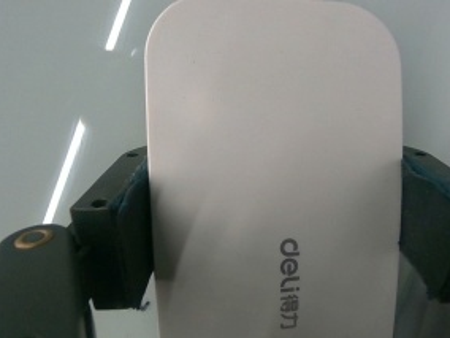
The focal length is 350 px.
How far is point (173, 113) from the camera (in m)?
0.081
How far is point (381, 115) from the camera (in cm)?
8.5
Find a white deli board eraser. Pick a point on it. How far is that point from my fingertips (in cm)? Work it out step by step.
Where the fingertips would meet: pixel (270, 175), depth ≈ 10.8 cm
White deli board eraser: pixel (274, 88), depth ≈ 8.2 cm
Forward = object depth - fingertip depth = 8.2 - 10.8 = -2.6 cm
Right of the fingertips ≈ 0.0 cm
Down from the fingertips ≈ -2.0 cm
Distance = sqrt(forward^2 + right^2 + down^2) = sqrt((-2.6)^2 + 0.0^2 + (-2.0)^2) = 3.3 cm
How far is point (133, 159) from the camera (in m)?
0.093
